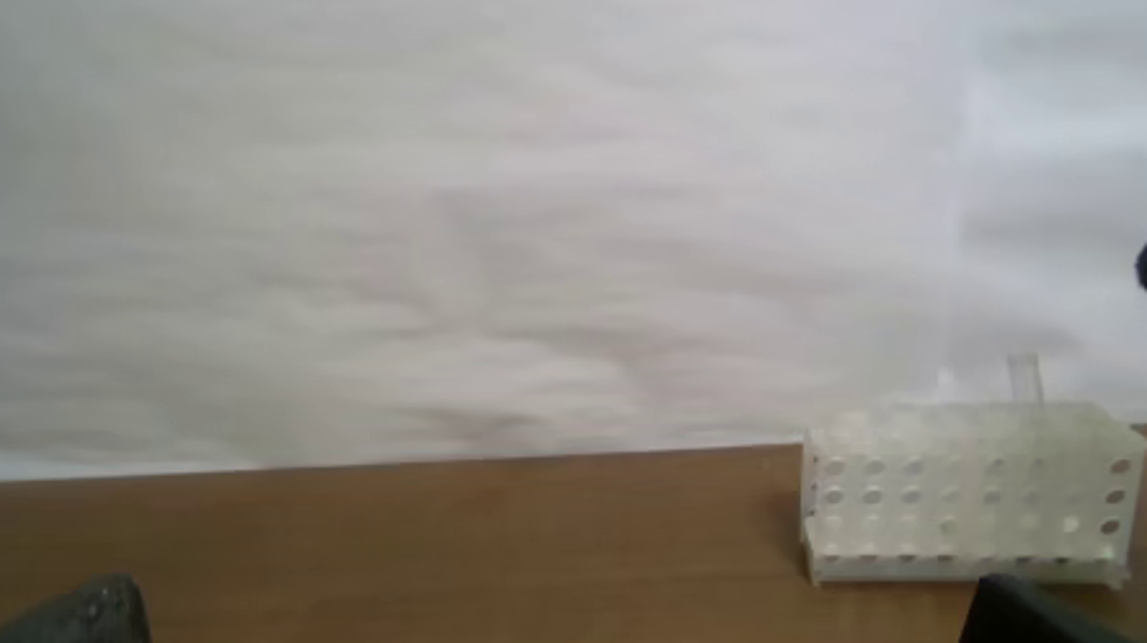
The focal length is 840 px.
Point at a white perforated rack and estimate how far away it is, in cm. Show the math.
Position in the image: (954, 491)
Edge pixels: (801, 491), (1137, 494)
Apparent span = √((1137 - 801)² + (494 - 491)²) = 336 px
True span ≈ 18.8 cm
Depth = focal length × true span / apparent span = 840 × 18.8 / 336 = 47.0 cm
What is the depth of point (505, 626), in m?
0.490
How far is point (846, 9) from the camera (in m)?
0.587
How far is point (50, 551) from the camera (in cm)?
59.6
